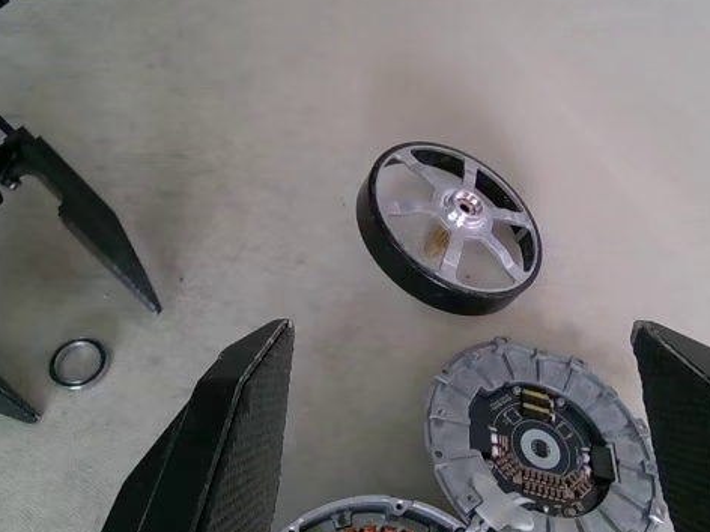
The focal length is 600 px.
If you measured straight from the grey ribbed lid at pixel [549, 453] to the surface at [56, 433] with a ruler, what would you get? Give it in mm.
172 mm
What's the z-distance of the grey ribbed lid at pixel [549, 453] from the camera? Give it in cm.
21 cm
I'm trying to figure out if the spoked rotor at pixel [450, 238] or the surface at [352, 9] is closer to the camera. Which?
The spoked rotor at pixel [450, 238]
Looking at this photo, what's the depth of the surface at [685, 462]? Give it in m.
0.08 m
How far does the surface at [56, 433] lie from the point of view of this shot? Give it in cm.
21 cm
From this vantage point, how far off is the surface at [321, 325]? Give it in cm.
24 cm
